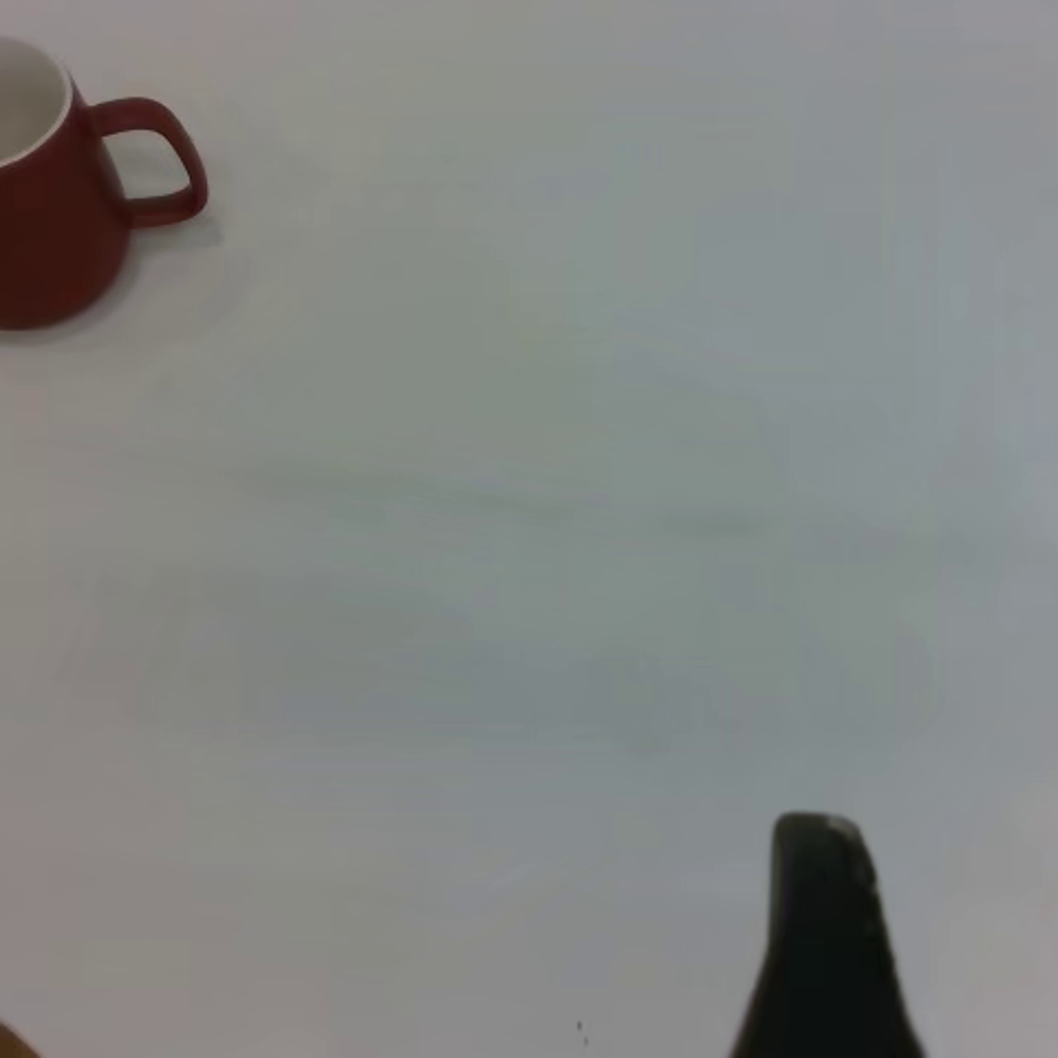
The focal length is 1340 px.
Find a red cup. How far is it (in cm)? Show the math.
Position in the image: (7, 199)
Edge pixels: (58, 62), (58, 322)
Apparent size = 322 - 62 = 260 px
Actual size ≈ 10.1 cm
Depth = focal length · actual size / apparent size = 1340 · 10.1 / 260 = 52.1 cm
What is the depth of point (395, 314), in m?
0.578
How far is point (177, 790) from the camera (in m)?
0.467
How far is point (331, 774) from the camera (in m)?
0.474
